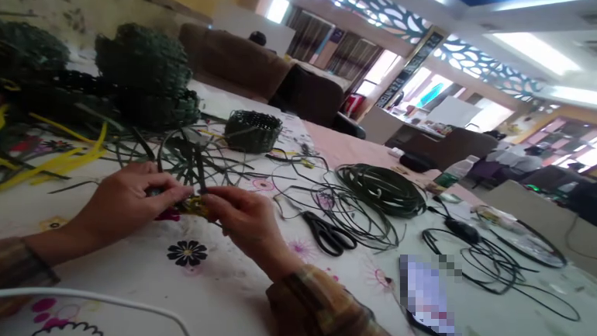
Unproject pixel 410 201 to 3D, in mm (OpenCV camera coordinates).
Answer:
(337, 138, 748)

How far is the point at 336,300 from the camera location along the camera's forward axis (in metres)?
0.237

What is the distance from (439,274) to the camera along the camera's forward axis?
479 mm

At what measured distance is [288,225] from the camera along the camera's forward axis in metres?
0.437

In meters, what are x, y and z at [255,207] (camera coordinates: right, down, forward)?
(-0.049, 0.060, 0.268)

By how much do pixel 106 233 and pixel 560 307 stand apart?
936 mm

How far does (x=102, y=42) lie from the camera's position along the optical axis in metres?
0.446

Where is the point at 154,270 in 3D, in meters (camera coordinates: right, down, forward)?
(-0.172, 0.161, 0.262)

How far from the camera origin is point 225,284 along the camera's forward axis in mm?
280

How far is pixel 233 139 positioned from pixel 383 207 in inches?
18.29

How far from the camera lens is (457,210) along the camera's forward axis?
901mm

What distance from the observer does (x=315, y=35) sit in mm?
4780

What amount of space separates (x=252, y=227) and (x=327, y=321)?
5.49 inches

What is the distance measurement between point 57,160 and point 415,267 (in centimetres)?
68.3

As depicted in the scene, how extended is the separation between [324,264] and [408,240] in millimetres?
274

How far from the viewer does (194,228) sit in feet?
1.135

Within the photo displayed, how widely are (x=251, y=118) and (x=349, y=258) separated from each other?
0.536 m

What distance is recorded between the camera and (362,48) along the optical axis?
5.392m
